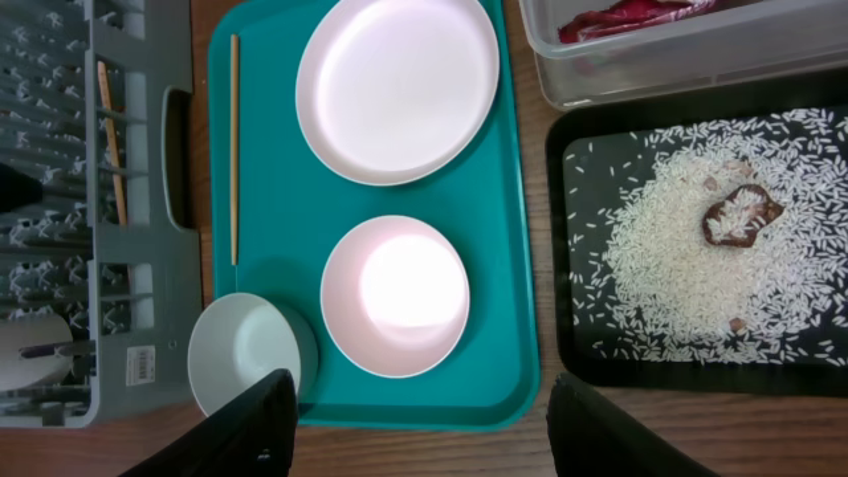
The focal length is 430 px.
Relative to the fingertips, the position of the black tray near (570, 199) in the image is higher.
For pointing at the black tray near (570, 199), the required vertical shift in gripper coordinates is down.
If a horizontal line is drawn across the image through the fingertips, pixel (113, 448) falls below it.
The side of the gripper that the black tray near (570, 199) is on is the right.
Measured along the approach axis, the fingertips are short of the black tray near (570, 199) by 23.9 centimeters.
